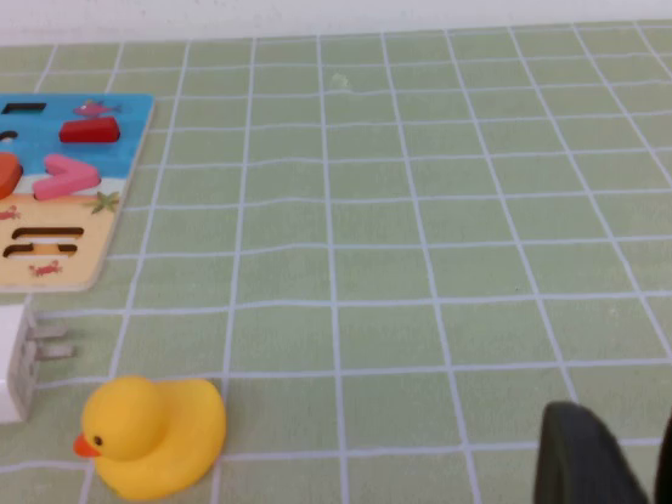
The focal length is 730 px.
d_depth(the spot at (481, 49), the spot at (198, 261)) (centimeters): 16.8
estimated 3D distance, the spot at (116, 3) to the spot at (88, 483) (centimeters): 38.2
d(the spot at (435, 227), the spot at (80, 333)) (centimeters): 18.2
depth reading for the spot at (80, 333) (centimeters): 32.9
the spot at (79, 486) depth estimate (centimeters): 27.3
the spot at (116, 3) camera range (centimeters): 53.7
